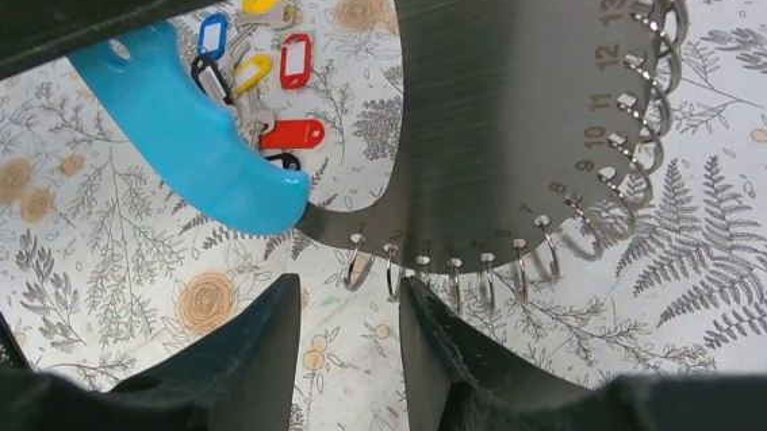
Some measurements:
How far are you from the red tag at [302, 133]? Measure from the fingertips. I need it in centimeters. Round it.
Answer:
About 23 centimeters from the red tag at [302, 133].
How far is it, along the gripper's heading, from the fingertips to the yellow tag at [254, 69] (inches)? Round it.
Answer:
Still 10 inches.
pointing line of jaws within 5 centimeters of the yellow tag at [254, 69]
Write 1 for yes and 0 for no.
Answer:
0
